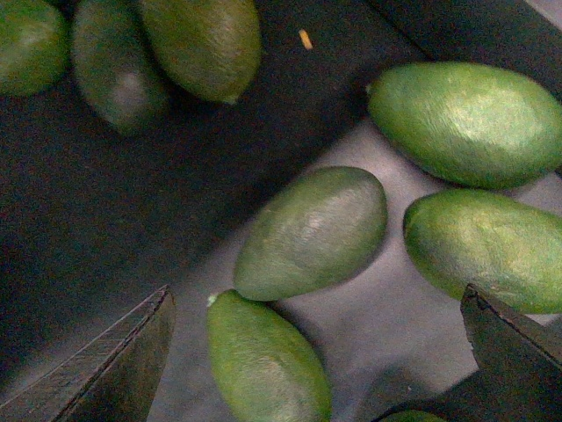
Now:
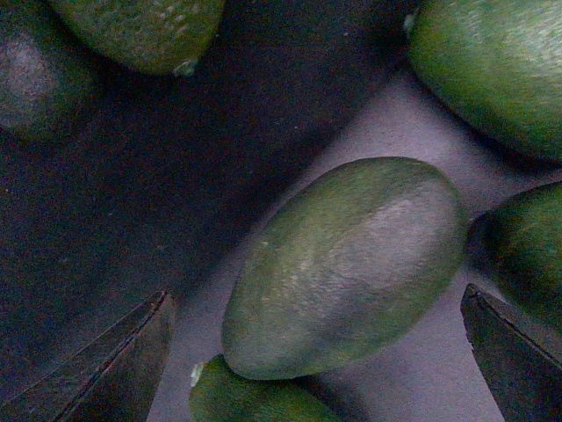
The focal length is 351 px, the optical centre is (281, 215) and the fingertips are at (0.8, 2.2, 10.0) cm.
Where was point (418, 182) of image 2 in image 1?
[359, 181]
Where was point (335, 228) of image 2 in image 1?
[309, 201]
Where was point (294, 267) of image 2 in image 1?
[284, 222]
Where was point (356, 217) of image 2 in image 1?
[321, 196]
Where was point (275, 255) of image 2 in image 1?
[273, 216]
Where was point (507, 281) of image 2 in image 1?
[409, 244]
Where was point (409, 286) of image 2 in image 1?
[347, 237]
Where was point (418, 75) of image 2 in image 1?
[373, 120]
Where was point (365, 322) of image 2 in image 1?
[321, 256]
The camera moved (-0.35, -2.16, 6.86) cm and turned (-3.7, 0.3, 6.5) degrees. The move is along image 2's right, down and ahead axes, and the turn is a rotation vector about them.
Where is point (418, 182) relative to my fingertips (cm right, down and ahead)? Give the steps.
Match in image 1: (359, 181)
Lens distortion: small
With the camera's turn undone = (359, 181) rotated by (3.7, -0.3, -6.5) degrees = (352, 149)
Shift in x = 352 - 418 = -66 px
Pixels from centre = 352 - 281 = 71 px
Depth = (focal length × move right - pixels from centre × move ahead) / shift = (351 × (-0.35) - 71 × 6.86) / (-66) = (-122.85 - 487.06) / (-66) = -609.91 / (-66) = 9.2 cm
Right of the camera = (x - centre x) × depth / focal length = (418 - 281) × 9.2 / 351 = 3.6 cm
Down from the camera = (y - centre y) × depth / focal length = (182 - 215) × 9.2 / 351 = -0.9 cm
Offset = (right, down, depth) - fingertips = (3.6, -0.9, 9.2) - (0.8, 2.2, 10.0) = (2.8, -3.1, -0.8) cm
Would closing now pinch that exact spot? no
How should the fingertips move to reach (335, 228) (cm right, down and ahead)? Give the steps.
Match in image 1: (309, 201)
Lens distortion: small
With the camera's turn undone = (309, 201) rotated by (3.7, -0.3, -6.5) degrees = (304, 175)
Shift in y = 175 - 228 = -53 px
Pixels from centre = 175 - 215 = -40 px
Depth = (focal length × move down - pixels from centre × move ahead) / shift = (351 × (-2.16) - (-40) × 6.86) / (-53) = (-758.16 - (-274.4)) / (-53) = -483.76 / (-53) = 9.1 cm
Right of the camera = (x - centre x) × depth / focal length = (335 - 281) × 9.1 / 351 = 1.4 cm
Down from the camera = (y - centre y) × depth / focal length = (228 - 215) × 9.1 / 351 = 0.3 cm
Offset = (right, down, depth) - fingertips = (1.4, 0.3, 9.1) - (0.8, 2.2, 10.0) = (0.6, -1.9, -0.9) cm
Would closing now pinch that exact spot? no
